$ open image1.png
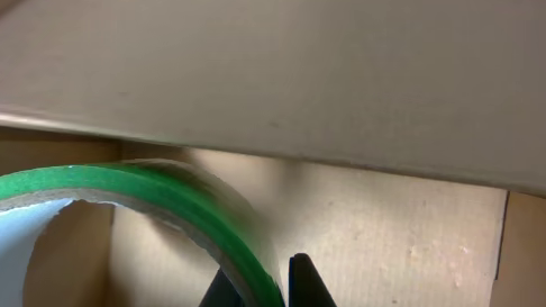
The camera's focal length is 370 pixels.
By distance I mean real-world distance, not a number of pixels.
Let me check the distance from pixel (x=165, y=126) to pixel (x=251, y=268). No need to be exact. About 4 cm
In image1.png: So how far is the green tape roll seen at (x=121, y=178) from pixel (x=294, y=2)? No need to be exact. About 8 cm
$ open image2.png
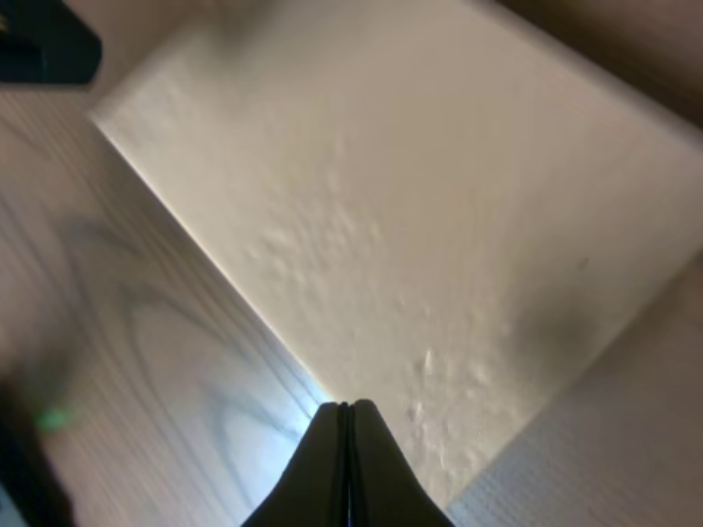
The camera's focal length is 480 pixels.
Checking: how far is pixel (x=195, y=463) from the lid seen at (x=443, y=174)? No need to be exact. About 27 cm
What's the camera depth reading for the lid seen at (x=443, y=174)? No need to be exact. About 16 cm
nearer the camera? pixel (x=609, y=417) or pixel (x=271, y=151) Pixel (x=271, y=151)
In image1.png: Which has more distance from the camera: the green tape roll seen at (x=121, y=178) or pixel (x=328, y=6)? Pixel (x=328, y=6)
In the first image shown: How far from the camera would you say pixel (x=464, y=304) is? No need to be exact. About 17 cm
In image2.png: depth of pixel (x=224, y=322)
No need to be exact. About 32 cm
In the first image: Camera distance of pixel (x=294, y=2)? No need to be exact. About 12 cm
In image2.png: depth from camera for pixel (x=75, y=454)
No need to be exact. About 37 cm
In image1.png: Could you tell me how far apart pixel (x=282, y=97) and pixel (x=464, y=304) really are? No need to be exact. About 14 cm
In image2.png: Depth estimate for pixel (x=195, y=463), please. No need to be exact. About 32 cm
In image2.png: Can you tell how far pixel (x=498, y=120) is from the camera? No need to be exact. About 16 cm
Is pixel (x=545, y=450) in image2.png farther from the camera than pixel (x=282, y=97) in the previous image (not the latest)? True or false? True
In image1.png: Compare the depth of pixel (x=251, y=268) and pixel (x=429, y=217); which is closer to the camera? Pixel (x=251, y=268)
